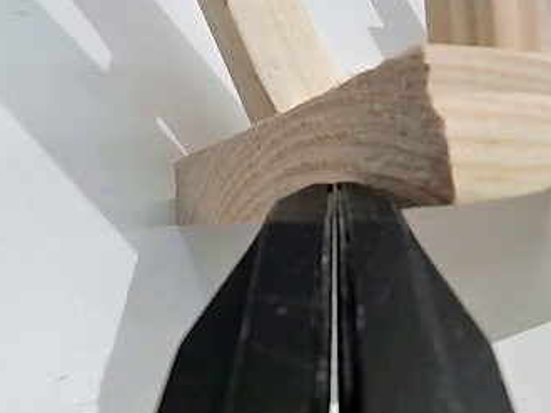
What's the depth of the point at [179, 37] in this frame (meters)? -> 0.270 m, roughly.
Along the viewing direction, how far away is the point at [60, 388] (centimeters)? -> Looks like 15.7 cm.
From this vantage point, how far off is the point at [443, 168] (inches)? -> Its depth is about 2.9 in.
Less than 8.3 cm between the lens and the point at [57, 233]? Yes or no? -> No
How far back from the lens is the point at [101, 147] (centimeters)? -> Roughly 21.3 cm from the viewpoint.
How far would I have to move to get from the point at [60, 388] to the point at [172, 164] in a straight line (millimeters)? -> Looks like 95 mm.
